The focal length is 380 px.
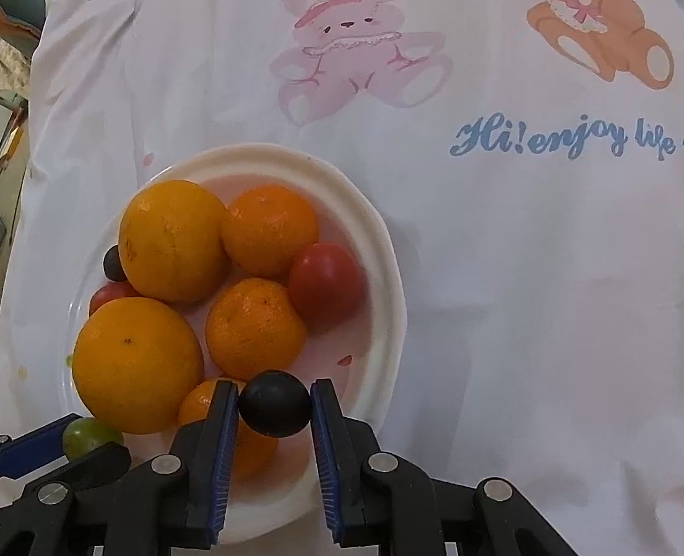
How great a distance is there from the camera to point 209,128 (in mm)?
216

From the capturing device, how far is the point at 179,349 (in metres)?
0.151

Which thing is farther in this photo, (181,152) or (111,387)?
(181,152)

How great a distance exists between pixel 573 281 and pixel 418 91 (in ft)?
0.387

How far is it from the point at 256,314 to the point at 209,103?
0.524 ft

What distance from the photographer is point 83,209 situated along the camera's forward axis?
223 mm

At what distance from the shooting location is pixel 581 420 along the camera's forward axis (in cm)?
11.8

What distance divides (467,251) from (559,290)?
1.65 inches

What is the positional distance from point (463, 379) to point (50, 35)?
0.501m

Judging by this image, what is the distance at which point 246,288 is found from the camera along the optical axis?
153 millimetres

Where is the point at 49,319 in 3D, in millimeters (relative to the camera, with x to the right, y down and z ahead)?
(-190, 26, 196)

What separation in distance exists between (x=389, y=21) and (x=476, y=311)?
183 mm

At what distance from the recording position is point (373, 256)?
0.151 meters

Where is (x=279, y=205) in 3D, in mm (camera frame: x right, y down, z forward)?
(-26, -31, 160)

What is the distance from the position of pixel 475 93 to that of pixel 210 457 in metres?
0.188

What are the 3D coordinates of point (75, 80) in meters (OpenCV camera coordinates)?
(-0.253, -0.204, 0.274)

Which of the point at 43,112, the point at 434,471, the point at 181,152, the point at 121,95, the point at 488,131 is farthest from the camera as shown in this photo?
the point at 43,112

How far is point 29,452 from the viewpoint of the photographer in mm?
121

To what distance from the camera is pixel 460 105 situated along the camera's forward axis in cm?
16.9

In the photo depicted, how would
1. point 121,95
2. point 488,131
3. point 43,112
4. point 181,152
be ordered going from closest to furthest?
point 488,131
point 181,152
point 121,95
point 43,112

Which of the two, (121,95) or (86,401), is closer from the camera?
(86,401)

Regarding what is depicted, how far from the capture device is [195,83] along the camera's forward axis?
233 mm

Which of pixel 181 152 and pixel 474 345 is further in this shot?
pixel 181 152
